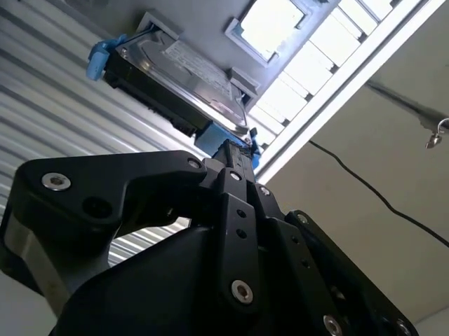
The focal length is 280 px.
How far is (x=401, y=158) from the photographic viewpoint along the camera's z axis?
104.1 centimetres

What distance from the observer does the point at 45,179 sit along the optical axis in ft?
0.231

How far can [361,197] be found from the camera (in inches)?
49.31

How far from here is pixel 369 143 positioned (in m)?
1.003

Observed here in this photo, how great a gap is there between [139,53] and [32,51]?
0.207 meters

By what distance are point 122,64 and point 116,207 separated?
108 millimetres

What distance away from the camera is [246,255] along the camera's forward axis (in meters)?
0.077

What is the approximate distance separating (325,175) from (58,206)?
1.215 m

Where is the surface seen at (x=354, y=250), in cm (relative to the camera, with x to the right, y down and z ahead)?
(71.5, 45.6, 150.1)

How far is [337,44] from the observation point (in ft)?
0.957

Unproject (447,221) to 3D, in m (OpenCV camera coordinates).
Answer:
(1.029, 0.252, 1.258)

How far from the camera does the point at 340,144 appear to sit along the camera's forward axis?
1008 mm

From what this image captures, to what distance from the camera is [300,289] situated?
7.4 cm

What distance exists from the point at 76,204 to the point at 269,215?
0.068 meters

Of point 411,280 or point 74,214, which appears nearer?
point 74,214

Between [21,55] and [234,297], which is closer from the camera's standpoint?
[234,297]

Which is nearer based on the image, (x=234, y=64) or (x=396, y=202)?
(x=234, y=64)
